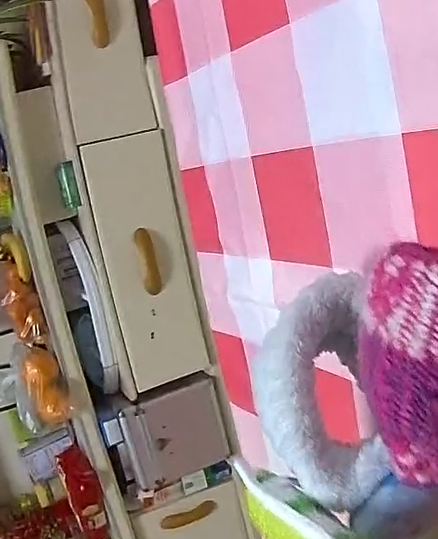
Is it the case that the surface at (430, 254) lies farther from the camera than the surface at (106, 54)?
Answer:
no
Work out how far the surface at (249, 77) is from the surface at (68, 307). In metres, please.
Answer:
1.08 metres
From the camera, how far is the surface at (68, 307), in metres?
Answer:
1.29 metres
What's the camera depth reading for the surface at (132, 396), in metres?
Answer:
1.25 metres
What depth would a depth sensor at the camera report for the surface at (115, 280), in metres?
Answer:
1.21 metres
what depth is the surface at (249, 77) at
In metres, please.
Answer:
0.27 metres
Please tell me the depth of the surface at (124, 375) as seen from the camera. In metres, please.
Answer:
1.25 metres
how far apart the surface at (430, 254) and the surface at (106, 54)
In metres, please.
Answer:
1.16 metres
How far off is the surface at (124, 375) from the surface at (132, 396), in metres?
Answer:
0.05 metres
